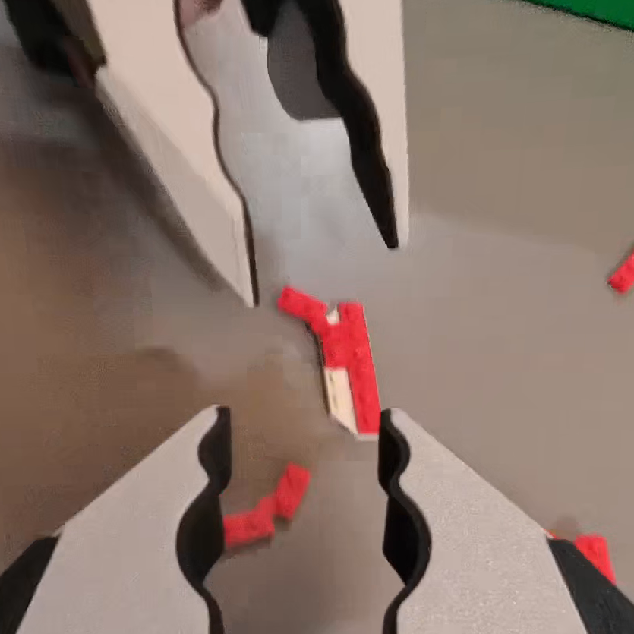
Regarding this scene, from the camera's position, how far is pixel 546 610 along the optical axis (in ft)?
0.244

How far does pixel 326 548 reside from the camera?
0.567 ft

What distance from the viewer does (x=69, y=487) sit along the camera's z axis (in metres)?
0.168

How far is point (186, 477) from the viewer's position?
0.104m

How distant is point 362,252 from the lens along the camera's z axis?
0.242 m
